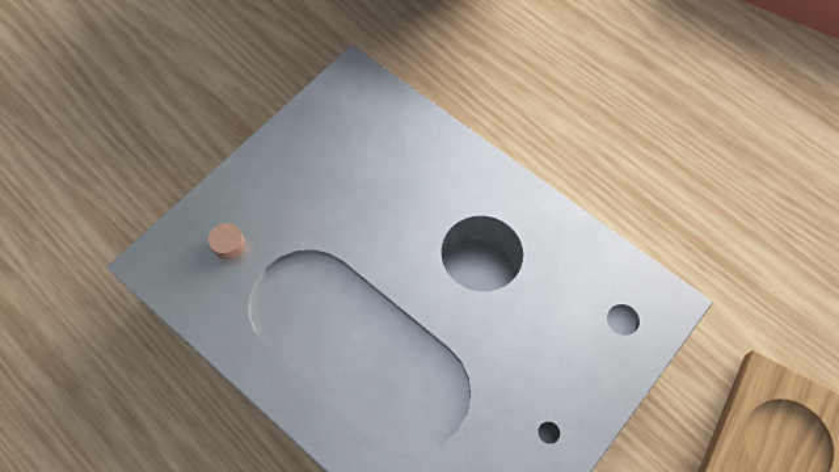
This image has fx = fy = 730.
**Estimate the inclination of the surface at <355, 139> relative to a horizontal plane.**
~0°

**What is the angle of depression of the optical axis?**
~66°

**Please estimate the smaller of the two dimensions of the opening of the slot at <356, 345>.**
~5 cm

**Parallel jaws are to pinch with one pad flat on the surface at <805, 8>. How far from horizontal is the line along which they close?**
~0°

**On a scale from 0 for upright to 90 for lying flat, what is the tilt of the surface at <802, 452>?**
~90°

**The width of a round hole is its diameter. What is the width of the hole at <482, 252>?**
~3 cm

